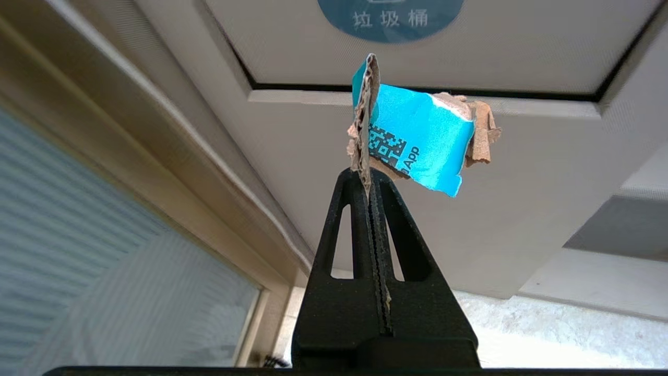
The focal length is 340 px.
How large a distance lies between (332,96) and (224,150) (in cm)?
15.4

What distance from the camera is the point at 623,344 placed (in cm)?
61.3

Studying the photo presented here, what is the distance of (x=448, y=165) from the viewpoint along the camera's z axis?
109 mm

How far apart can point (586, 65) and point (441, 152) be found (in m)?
0.185

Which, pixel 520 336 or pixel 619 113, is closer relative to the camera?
pixel 619 113

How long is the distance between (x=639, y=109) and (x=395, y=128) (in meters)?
0.227

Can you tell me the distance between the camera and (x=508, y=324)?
666 millimetres

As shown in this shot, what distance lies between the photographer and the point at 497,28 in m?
0.208

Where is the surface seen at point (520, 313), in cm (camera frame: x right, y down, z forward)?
(36.9, 23.9, 67.1)

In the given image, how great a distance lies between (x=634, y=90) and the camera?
22.0cm

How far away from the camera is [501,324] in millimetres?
669

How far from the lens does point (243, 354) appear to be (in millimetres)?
671

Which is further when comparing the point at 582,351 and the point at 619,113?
the point at 582,351

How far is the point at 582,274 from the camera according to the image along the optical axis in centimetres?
65.2

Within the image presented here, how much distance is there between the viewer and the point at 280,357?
0.765 meters

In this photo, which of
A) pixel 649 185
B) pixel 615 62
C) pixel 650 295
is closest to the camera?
pixel 615 62

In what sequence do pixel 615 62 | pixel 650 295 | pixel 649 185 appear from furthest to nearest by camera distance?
pixel 650 295, pixel 649 185, pixel 615 62

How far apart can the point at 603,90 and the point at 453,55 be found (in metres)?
0.108

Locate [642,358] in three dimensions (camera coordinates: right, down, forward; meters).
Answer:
(0.546, 0.293, 0.598)

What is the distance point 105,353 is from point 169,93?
1.021 ft

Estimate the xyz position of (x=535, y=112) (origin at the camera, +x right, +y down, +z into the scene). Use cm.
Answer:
(15.1, -6.1, 25.3)

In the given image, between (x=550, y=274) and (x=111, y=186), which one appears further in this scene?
(x=550, y=274)

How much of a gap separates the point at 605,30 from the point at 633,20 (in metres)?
0.012
